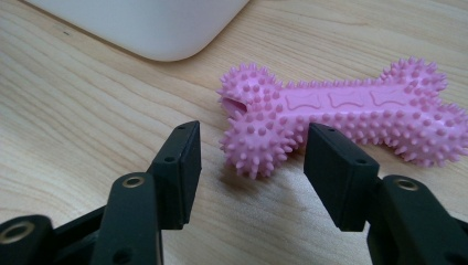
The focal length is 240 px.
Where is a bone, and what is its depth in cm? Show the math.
Position in the image: (336, 117)
Edges: (230, 122), (456, 107)
Apparent size = √((456 − 230)² + (122 − 107)²) = 226 px
Actual size ≈ 8.6 cm
Distance from the camera = focal length × actual size / apparent size = 240 × 8.6 / 226 = 9.1 cm
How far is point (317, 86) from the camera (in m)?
0.103
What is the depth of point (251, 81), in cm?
9.7
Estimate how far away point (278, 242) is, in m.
0.109
